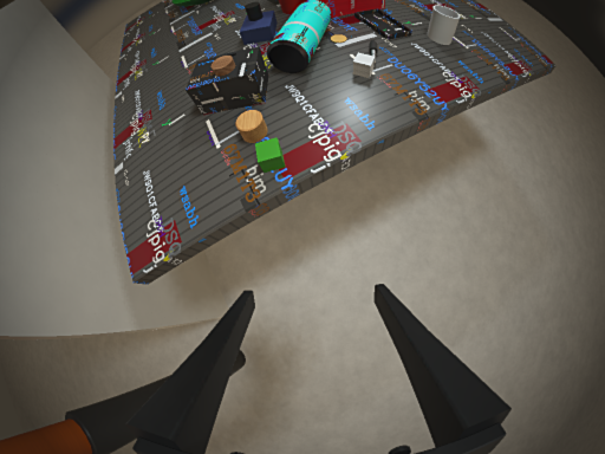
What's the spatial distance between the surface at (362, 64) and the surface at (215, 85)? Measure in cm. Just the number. 16.7
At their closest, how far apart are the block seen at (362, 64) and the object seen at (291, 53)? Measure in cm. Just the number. 5.0
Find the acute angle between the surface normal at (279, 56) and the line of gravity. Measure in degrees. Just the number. 90
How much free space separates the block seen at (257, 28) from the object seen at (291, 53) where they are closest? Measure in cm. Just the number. 2.9
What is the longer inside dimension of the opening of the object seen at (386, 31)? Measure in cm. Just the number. 8.4
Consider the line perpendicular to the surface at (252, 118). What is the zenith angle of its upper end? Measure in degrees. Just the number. 1
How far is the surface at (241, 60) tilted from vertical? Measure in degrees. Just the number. 89
